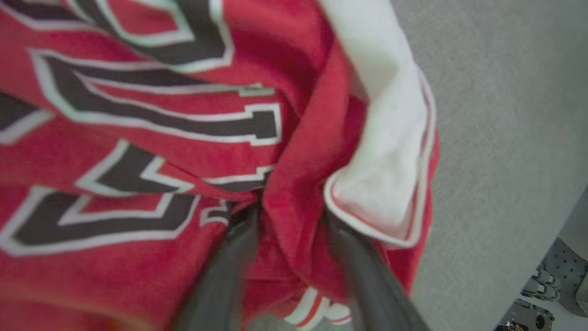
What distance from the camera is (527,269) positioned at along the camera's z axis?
161 mm

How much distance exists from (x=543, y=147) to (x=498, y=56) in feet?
0.280

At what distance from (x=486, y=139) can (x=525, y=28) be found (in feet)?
0.414

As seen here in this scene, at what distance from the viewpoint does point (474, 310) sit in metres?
0.144

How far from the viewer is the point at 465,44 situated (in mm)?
165

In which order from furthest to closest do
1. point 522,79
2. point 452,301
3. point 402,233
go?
point 522,79 > point 452,301 > point 402,233

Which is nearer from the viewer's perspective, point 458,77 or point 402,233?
point 402,233

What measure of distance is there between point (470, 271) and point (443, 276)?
0.024 meters

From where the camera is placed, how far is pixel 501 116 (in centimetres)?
16.7

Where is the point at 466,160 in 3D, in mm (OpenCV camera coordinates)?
(121, 1, 153)

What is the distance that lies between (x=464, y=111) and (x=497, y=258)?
10.7cm

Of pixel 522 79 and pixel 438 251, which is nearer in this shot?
pixel 438 251

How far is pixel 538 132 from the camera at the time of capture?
0.584ft

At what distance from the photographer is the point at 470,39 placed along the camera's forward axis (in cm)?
16.7

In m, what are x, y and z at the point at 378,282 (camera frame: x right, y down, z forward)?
(0.024, 0.035, 0.062)

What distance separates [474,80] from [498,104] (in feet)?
0.092

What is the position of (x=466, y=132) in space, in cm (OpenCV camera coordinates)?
(12.3, -1.8, 15.6)

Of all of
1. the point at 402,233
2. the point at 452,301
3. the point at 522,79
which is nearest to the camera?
the point at 402,233

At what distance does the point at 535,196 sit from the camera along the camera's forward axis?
6.64 inches

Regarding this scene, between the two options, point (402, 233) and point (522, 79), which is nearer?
point (402, 233)

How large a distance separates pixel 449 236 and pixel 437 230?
11 millimetres

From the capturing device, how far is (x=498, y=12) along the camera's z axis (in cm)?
17.9

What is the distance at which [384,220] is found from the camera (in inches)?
3.05
